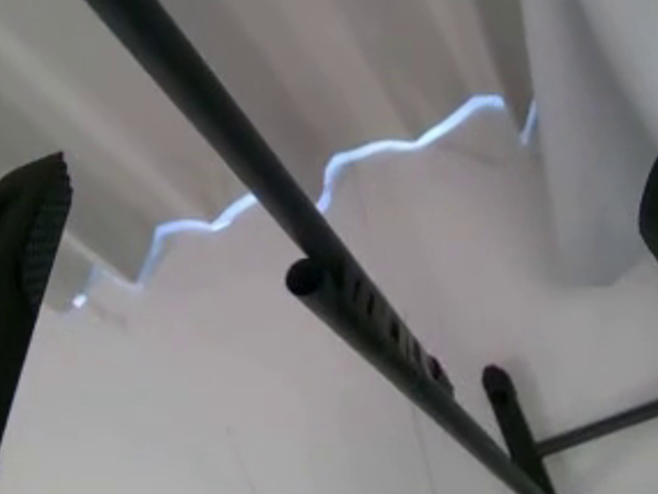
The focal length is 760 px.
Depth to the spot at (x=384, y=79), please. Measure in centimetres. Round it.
Maybe 127 centimetres.
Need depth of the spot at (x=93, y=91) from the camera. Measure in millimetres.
Estimated at 1146 millimetres.
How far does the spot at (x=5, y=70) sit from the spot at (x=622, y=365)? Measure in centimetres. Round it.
It's about 99 centimetres.
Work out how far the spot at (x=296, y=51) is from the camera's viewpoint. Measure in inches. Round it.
About 47 inches from the camera.
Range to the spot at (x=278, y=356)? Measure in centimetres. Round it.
Roughly 131 centimetres from the viewpoint.
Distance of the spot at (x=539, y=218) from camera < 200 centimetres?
yes
